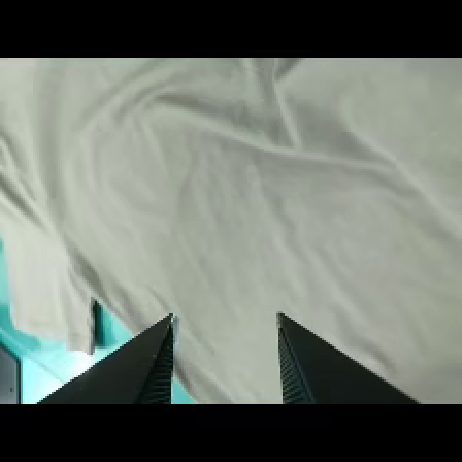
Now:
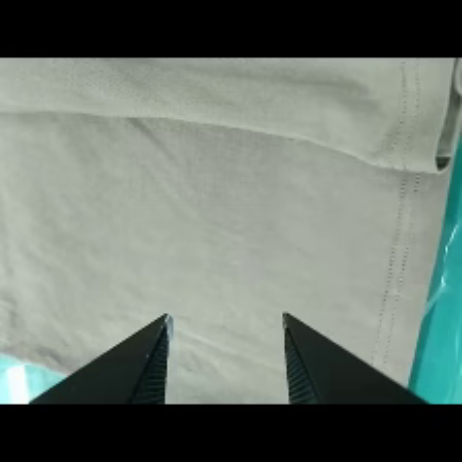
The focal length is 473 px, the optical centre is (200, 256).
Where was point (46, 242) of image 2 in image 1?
[186, 282]
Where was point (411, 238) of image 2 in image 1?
out of view
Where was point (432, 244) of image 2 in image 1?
out of view
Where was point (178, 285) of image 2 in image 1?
hidden
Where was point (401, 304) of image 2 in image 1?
out of view
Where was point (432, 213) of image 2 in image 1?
out of view
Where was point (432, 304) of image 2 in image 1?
out of view
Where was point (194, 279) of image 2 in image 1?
hidden
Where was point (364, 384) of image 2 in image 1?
on the gripper
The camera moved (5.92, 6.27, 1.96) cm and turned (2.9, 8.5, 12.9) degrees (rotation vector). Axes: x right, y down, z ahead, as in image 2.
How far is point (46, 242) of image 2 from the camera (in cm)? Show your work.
In image 1: (186, 282)
Lens distortion: small
With the camera's turn undone = (186, 282) rotated by (-2.9, -8.5, -12.9) degrees = (124, 317)
Disparity in x = 124 - 46 = 78 px
Pixels from centre = 124 - 200 = -76 px
Depth = (focal length * move right - pixels from centre * move ahead) / disparity = (473 * 5.92 - (-76) * 1.96) / 78 = (2800.16 - (-148.96)) / 78 = 2949.12 / 78 = 37.8 cm
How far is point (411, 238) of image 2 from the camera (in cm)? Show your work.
In image 1: out of view, so can't triangulate
Depth by eye: about 25.4 cm
